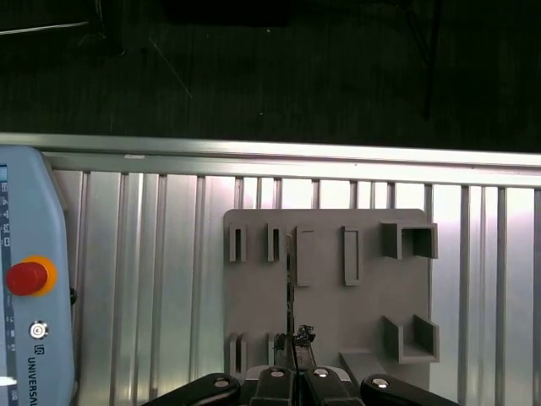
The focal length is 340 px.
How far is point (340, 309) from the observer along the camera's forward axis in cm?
33.7

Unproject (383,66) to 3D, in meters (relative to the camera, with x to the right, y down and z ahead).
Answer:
(0.386, -0.480, 1.137)

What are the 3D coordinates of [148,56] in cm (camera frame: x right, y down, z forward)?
(-41.6, -51.1, 112.9)

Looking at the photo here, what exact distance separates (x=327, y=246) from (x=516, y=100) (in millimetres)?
1197

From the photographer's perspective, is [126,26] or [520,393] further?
[126,26]

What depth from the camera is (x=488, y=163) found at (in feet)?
1.149

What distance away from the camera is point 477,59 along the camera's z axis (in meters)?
1.145

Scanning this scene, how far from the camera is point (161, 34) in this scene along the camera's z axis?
113.2 centimetres

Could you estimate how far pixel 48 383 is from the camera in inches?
11.84

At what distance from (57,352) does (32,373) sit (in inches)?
1.17

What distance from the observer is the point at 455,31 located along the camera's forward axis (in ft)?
3.772

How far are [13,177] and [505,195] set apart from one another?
49.1cm

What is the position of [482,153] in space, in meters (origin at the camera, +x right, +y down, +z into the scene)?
(0.225, -0.056, 0.352)

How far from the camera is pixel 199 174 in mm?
345

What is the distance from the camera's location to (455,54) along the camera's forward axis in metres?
1.144

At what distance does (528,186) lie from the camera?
353 mm

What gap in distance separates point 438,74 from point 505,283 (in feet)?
3.314

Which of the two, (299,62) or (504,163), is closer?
(504,163)

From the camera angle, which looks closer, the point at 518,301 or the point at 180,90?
the point at 518,301

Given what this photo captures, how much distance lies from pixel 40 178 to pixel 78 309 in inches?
5.29

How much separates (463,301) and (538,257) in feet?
0.309
